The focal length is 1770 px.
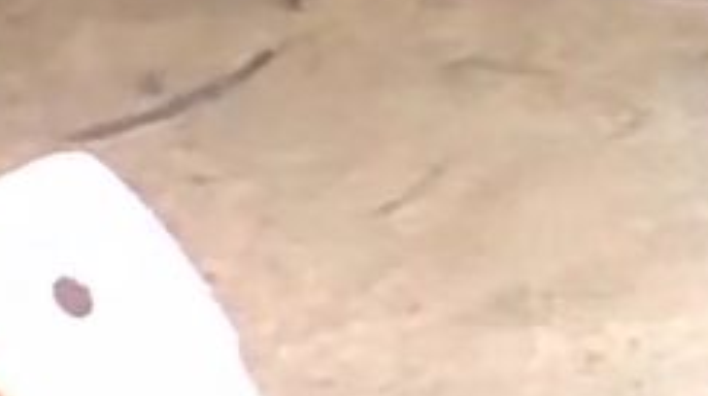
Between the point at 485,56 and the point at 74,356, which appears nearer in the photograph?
the point at 74,356

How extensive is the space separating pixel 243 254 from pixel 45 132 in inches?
9.08

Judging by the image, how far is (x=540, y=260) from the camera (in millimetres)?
1622

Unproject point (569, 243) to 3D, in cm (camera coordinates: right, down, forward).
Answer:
(20.3, 4.3, 166.0)

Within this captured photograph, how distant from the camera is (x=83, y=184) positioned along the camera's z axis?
1.559 m

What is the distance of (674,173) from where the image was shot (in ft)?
5.362

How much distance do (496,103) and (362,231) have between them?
18.4 cm

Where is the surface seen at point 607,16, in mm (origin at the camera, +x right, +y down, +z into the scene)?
(259, -187, 1797)

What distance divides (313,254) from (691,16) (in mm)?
475

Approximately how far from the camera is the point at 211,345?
1.488 m

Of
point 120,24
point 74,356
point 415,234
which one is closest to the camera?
point 74,356

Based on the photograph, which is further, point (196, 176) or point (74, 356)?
point (196, 176)

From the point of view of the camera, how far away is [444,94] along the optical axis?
173.1cm

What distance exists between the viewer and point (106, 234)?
59.99 inches

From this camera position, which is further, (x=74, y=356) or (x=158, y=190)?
(x=158, y=190)

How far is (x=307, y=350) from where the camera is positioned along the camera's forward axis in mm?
1563

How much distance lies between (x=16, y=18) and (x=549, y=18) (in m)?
0.538

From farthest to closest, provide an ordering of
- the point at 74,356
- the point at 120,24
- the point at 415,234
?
the point at 120,24 → the point at 415,234 → the point at 74,356

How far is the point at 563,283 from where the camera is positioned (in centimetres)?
159.6

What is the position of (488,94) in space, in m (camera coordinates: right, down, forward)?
(0.131, -0.101, 1.731)

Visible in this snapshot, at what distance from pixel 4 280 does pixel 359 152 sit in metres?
0.379

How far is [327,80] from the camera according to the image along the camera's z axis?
5.762 feet

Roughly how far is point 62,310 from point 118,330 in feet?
0.157
